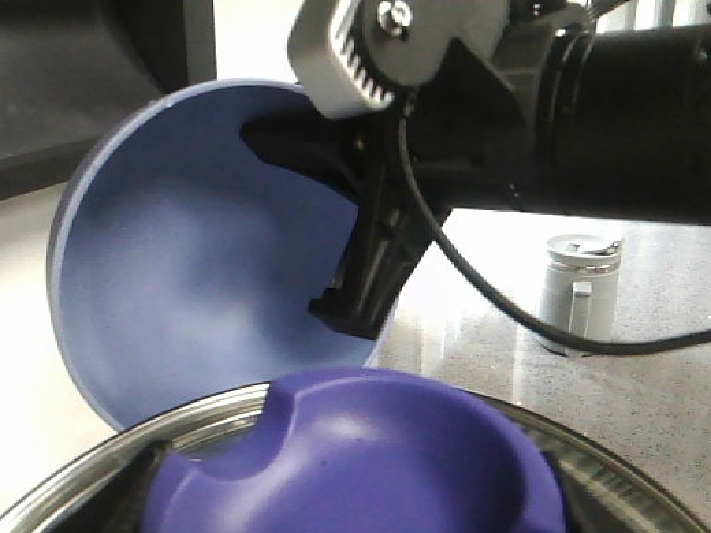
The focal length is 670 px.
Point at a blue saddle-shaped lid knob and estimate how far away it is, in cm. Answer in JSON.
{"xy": [382, 520], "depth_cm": 9.7}
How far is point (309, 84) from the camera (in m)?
0.168
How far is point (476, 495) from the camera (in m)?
0.099
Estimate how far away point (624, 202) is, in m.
0.205
